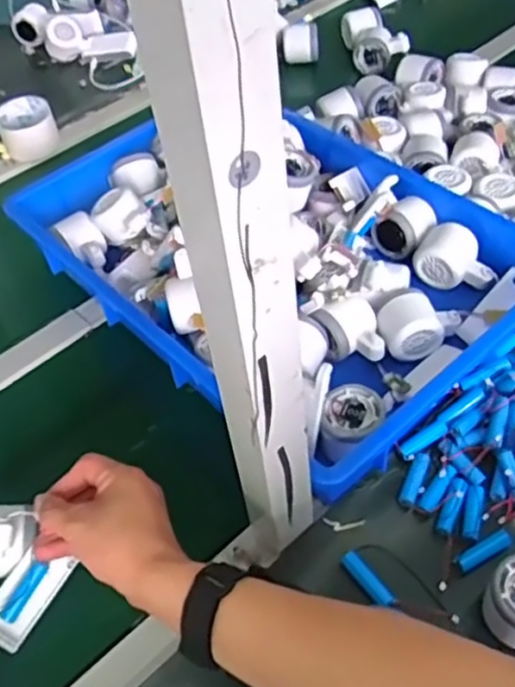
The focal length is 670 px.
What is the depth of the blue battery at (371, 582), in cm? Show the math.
Edge pixels: (345, 554), (389, 606)
Actual size ~ 5.5 cm
Size in pixels = sqrt((389 - 345)**2 + (606 - 554)**2) = 68 px
Distance = focal length * actual size / size in pixels = 670 * 5.5 / 68 = 54.2 cm
